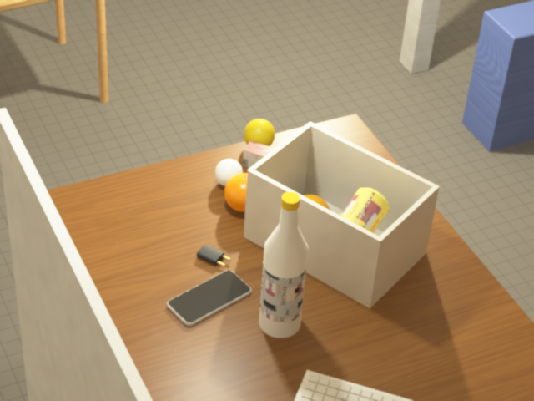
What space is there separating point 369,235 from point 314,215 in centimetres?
12.1

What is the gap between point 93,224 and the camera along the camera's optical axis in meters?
2.375

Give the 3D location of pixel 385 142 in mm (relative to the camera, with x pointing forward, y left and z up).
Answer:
(3908, -386, 188)

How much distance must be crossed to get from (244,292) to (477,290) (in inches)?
17.58

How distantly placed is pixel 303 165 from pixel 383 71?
6.098ft

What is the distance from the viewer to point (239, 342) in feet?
7.083

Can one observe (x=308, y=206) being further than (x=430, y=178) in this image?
No

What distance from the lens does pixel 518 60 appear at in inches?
144.97

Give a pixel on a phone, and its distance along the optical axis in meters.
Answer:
[209, 297], 2.227 meters

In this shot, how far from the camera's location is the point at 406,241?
224.1 cm

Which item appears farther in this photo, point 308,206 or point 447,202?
point 447,202

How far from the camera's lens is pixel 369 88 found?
4.130 meters

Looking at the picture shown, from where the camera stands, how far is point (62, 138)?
12.577ft

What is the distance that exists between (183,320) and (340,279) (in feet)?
0.999

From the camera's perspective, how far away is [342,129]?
8.707ft

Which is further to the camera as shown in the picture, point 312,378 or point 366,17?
point 366,17

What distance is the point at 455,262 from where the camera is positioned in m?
2.347

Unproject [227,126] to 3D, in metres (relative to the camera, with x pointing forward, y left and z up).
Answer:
(3.926, 0.129, 0.241)
